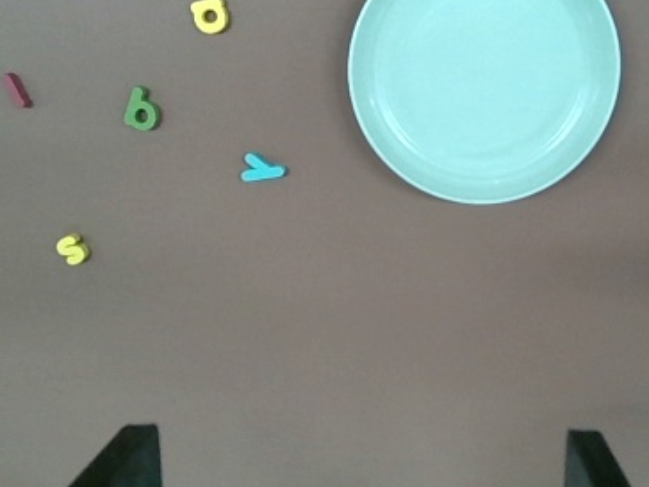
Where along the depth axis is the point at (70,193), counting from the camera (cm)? 60.5 centimetres
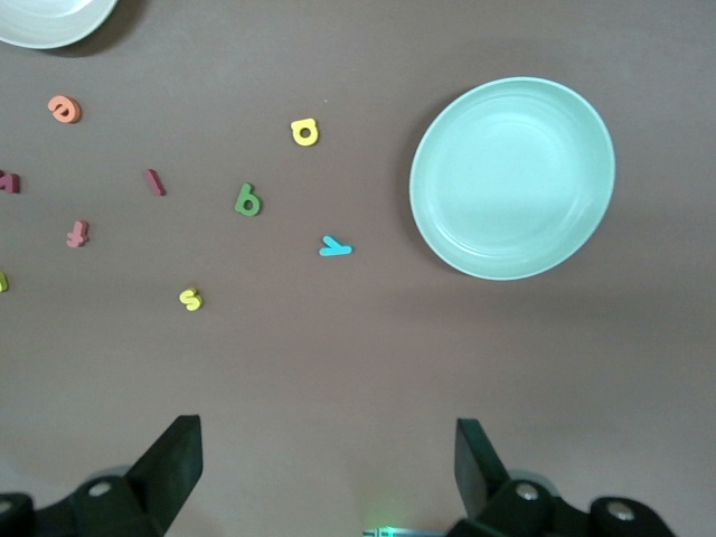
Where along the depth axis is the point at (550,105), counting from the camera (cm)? 41.1 centimetres
